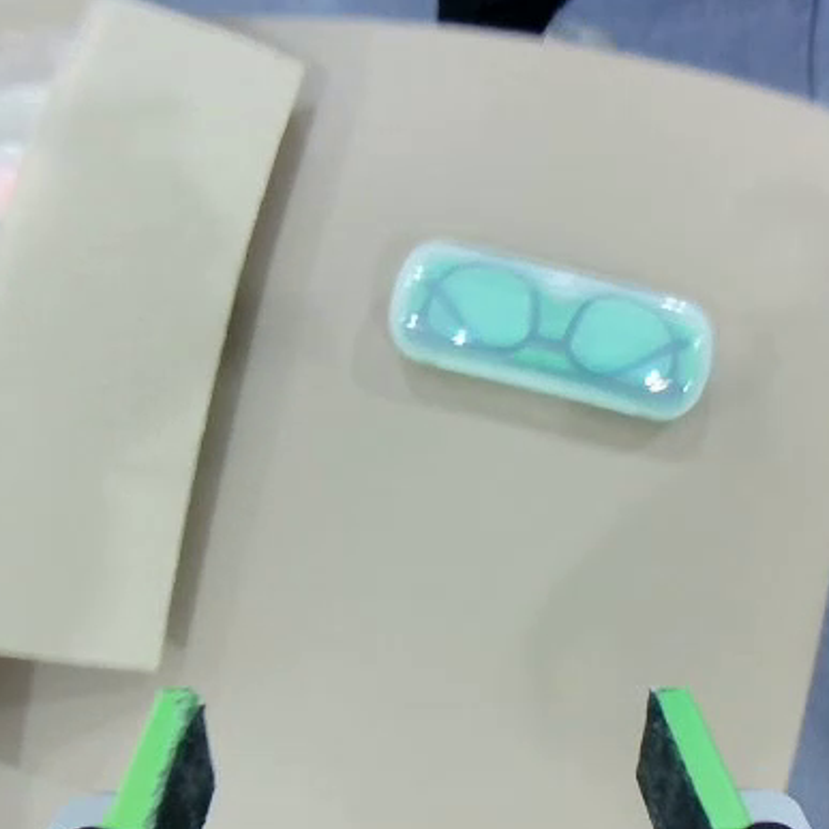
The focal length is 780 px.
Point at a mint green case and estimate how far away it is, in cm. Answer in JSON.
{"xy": [472, 313], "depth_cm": 37.5}
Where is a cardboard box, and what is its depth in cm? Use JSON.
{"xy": [78, 412], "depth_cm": 33.6}
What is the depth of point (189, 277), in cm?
36.1
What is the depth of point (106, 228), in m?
0.332
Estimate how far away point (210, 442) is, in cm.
39.8
